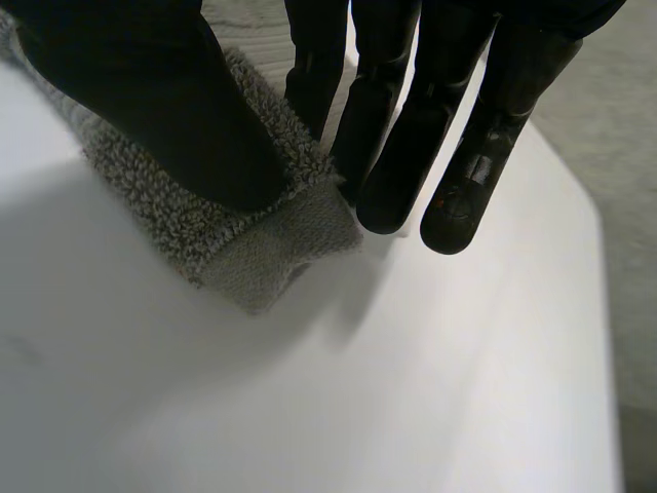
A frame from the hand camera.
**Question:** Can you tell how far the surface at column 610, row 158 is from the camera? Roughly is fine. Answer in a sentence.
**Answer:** From the viewpoint of this photo, the surface at column 610, row 158 is 57 cm away.

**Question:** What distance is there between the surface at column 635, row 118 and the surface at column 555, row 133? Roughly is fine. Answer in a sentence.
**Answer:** Between the surface at column 635, row 118 and the surface at column 555, row 133, the distance is 9 cm.

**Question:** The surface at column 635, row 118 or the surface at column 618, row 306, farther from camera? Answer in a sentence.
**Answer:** Of the surface at column 635, row 118 and the surface at column 618, row 306, the more remote from the camera is the surface at column 618, row 306.

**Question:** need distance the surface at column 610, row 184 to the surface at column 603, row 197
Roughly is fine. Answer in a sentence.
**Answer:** From the surface at column 610, row 184 to the surface at column 603, row 197 it is 2 cm.

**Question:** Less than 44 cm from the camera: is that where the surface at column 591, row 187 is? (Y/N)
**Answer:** N

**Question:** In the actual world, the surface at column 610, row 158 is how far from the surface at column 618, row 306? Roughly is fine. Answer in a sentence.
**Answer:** The vector from the surface at column 610, row 158 to the surface at column 618, row 306 has a length of 25 cm.

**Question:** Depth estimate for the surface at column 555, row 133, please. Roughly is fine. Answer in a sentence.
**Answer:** In this image, the depth of the surface at column 555, row 133 is roughly 59 cm.

